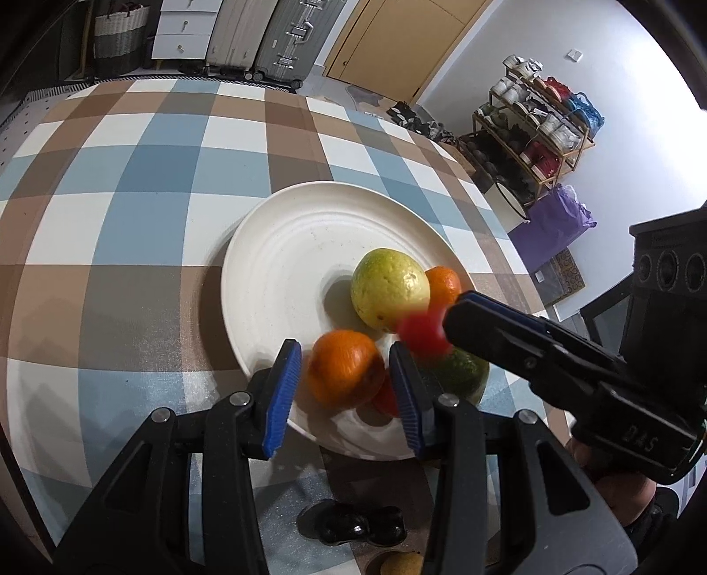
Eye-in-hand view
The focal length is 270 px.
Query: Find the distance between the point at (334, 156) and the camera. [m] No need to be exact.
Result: 0.28 m
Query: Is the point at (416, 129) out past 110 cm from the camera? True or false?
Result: true
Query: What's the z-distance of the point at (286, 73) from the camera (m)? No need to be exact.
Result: 1.24 m
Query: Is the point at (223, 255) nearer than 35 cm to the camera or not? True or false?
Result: true
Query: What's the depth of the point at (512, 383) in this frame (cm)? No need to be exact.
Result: 22 cm
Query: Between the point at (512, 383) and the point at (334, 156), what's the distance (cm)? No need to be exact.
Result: 30 cm
